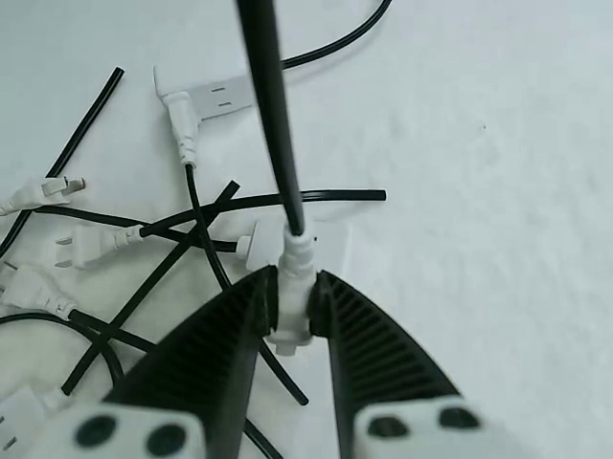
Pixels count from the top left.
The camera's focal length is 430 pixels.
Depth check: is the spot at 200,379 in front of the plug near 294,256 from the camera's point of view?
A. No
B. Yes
B
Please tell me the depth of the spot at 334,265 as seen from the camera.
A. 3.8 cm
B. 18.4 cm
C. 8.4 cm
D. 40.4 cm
B
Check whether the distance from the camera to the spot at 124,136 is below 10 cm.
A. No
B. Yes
A
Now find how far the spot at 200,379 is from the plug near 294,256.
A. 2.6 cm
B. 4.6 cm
B
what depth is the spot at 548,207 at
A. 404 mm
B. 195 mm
B
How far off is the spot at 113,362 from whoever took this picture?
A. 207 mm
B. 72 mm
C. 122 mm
A
